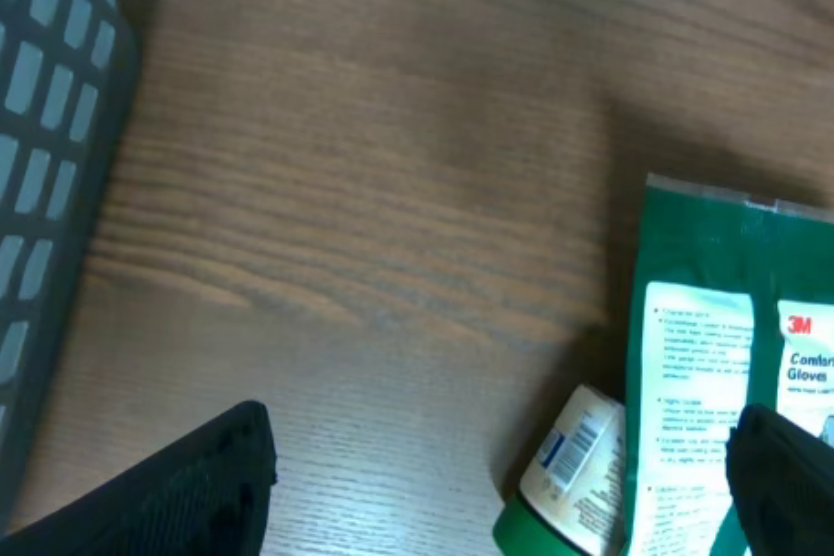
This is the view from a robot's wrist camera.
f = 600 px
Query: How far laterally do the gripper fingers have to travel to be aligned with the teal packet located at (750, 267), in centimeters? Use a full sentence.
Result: The off-center distance of the teal packet located at (750, 267) from the gripper centerline is 11.3 cm right.
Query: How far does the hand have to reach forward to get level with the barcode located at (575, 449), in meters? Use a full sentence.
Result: The forward offset of the barcode located at (575, 449) from the gripper's fingertips along the gripper's pointing direction is 0.120 m.
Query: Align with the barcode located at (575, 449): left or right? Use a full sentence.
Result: From the hand's current position, the barcode located at (575, 449) is to the right.
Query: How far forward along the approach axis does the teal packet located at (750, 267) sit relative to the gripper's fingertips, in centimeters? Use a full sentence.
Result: The fingertips would come level with the teal packet located at (750, 267) after a forward move of 15.8 cm.
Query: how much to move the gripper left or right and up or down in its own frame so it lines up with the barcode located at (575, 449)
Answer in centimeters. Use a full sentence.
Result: Aligning the claw with the barcode located at (575, 449) in gripper coordinates takes 3.5 cm right and 13.0 cm down.
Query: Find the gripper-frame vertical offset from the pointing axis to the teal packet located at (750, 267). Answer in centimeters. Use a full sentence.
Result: The up/down offset of the teal packet located at (750, 267) from the tool axis, in the tool frame, is 5.9 cm down.
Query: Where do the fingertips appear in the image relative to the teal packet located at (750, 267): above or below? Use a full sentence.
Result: The fingertips appear below the teal packet located at (750, 267) in the image.
